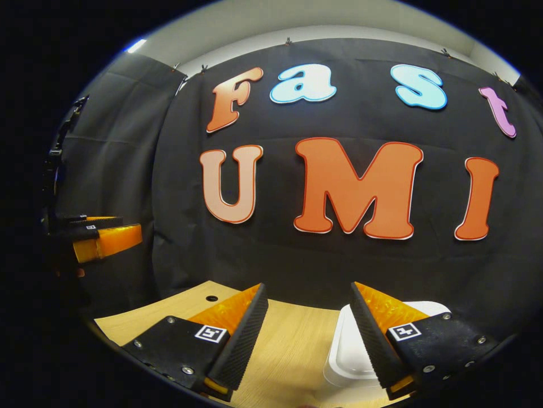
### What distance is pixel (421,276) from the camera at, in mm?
377 millimetres.

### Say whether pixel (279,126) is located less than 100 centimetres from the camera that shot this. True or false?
True.

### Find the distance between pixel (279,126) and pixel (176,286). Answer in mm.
903 millimetres.

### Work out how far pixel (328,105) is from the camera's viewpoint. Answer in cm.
44.3 centimetres.

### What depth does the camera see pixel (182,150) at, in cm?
72.0 centimetres.

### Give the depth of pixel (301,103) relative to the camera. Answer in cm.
48.2 centimetres.

